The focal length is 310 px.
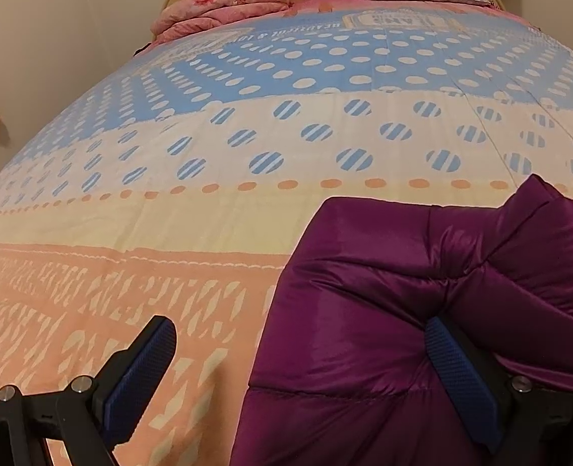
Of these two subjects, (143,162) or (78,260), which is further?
(143,162)

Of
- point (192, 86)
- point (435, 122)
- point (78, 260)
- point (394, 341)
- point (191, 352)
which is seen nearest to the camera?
point (394, 341)

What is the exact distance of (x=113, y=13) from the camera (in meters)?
1.326

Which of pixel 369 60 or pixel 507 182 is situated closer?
pixel 507 182

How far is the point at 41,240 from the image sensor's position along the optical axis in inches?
10.26

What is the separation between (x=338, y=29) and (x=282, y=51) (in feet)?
0.596

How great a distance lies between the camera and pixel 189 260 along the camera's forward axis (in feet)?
0.634

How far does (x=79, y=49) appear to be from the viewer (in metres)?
1.347

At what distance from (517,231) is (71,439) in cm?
15.1

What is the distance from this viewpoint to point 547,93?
27.8 centimetres

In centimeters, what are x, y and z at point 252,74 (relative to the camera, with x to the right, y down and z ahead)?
(-5.6, -24.8, 44.1)

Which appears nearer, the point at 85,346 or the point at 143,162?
the point at 85,346

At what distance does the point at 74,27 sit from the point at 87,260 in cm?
200.8

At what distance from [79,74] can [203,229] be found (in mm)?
1955

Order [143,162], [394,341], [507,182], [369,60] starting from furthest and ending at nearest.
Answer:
[369,60], [143,162], [507,182], [394,341]

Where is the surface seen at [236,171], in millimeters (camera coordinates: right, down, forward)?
(-42, -52, 258)

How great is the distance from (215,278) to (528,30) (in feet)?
3.228

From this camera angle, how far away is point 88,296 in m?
0.192

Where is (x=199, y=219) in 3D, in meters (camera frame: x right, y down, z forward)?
(-0.065, -0.010, 0.224)

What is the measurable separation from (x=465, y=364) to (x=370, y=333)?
0.040 m

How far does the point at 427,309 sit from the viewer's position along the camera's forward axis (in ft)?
0.366

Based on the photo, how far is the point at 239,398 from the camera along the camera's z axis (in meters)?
0.127

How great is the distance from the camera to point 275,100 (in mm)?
347
